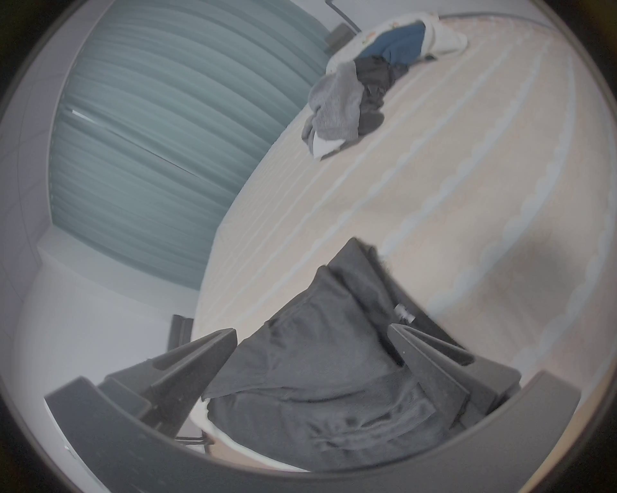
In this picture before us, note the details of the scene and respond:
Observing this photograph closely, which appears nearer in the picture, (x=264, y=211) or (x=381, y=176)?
(x=381, y=176)

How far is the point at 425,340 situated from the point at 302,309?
16.2 cm

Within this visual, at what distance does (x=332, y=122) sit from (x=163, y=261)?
8.309 feet

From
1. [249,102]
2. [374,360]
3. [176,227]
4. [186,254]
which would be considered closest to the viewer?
[374,360]

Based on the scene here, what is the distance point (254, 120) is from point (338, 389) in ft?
5.197

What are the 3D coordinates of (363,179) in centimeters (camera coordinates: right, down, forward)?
(8.3, -10.0, 23.0)

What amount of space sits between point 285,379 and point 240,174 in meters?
1.574

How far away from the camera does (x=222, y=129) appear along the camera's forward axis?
1.090 metres

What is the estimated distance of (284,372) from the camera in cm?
17.6

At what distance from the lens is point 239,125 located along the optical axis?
1105 mm

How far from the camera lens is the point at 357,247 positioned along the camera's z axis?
0.177 metres

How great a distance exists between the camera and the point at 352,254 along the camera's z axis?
0.177 metres

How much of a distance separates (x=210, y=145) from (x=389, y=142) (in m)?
1.501

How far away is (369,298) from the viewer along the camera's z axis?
0.486 feet

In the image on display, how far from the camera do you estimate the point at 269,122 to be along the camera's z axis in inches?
45.14

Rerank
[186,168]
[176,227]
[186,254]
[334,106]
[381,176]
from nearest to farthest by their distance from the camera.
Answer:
[381,176] < [334,106] < [186,168] < [176,227] < [186,254]

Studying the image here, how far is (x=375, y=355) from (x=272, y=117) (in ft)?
5.109

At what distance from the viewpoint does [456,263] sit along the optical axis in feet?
0.358

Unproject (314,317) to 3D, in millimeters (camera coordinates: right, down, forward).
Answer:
(8, 84, 188)

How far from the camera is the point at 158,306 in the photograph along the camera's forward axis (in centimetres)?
167.1

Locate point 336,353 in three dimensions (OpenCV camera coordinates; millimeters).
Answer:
(27, 102, 142)

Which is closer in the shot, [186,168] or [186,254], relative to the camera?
[186,168]

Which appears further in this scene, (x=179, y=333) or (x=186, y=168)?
(x=179, y=333)
